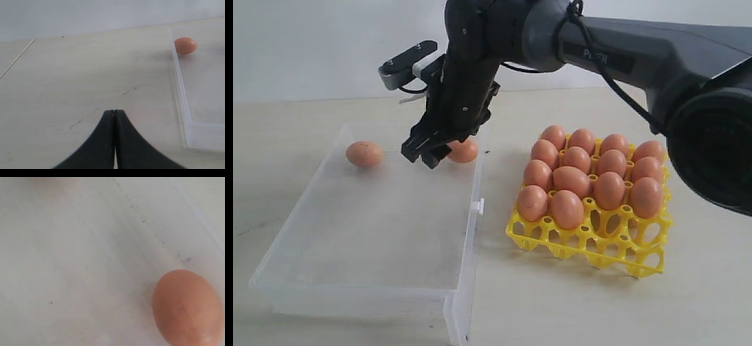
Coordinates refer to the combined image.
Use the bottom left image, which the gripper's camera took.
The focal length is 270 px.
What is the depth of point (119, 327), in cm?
21.3
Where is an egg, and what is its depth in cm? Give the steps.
Pixel: (189, 312)
Opposite edges: (156, 325), (221, 302)
Size in pixels = √((221 - 156)² + (325 - 302)²) = 69 px
Actual size ≈ 4.6 cm
Distance = focal length · actual size / size in pixels = 270 · 4.6 / 69 = 18.0 cm
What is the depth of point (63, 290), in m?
0.212
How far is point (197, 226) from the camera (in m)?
0.225
